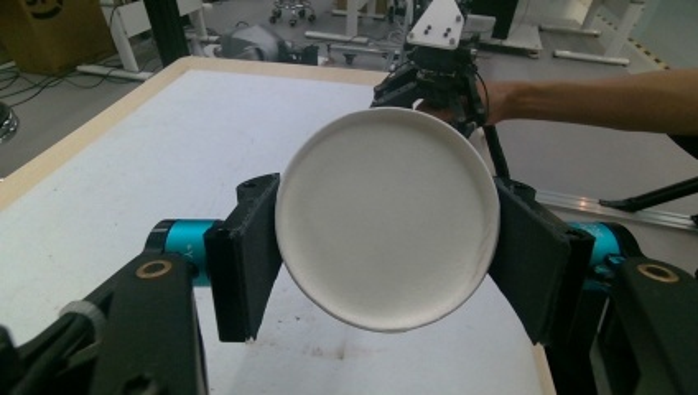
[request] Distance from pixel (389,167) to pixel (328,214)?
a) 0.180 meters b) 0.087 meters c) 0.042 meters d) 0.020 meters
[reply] d
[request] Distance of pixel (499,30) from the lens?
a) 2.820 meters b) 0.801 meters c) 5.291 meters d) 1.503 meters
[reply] a
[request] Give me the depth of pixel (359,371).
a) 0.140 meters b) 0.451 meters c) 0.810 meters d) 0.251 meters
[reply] d
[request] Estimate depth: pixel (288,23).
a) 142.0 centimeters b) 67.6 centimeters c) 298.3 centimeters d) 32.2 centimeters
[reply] c
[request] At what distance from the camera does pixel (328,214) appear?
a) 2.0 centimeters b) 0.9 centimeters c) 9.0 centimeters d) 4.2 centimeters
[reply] c
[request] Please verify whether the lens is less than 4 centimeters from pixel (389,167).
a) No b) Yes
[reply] a
